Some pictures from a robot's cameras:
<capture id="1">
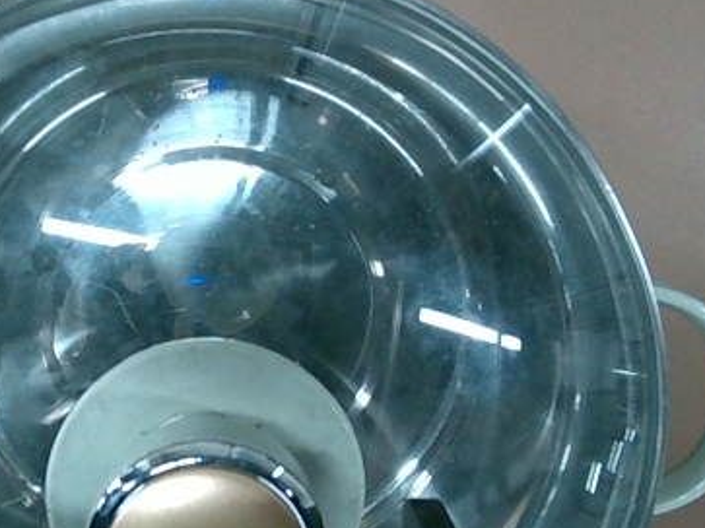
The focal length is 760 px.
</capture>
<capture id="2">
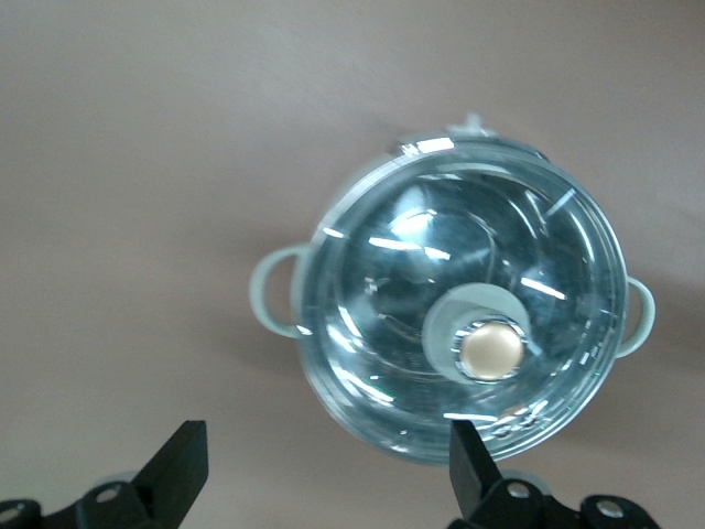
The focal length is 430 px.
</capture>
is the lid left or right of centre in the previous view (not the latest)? Left
